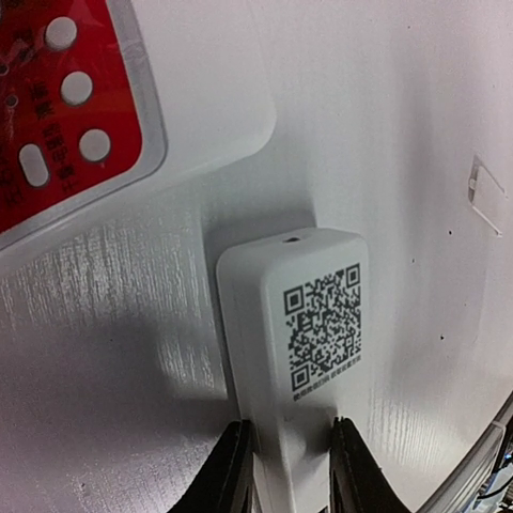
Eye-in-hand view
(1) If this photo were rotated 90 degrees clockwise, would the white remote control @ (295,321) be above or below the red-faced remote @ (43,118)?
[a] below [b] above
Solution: a
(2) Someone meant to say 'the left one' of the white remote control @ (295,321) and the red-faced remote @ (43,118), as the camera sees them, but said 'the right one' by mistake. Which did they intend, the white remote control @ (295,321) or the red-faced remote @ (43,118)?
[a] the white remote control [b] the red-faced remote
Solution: b
